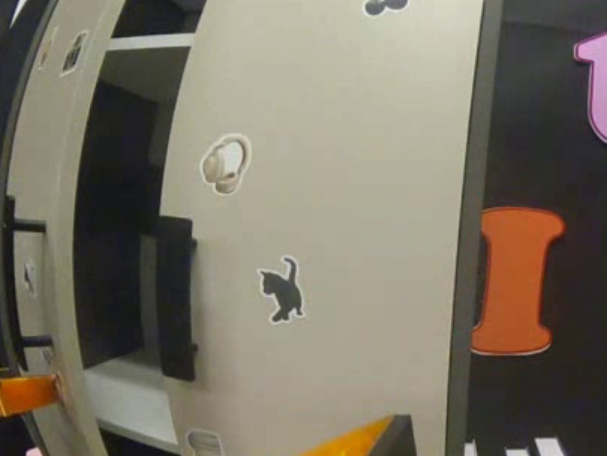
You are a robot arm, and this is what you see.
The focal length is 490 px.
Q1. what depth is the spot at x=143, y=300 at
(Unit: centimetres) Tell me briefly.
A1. 77.7 cm from the camera.

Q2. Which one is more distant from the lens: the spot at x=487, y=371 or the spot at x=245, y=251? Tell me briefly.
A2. The spot at x=487, y=371, I'd say.

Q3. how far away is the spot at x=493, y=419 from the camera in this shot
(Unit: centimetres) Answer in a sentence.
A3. I'd say 74.2 cm.

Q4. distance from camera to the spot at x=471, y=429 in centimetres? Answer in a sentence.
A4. That's 75.1 cm.

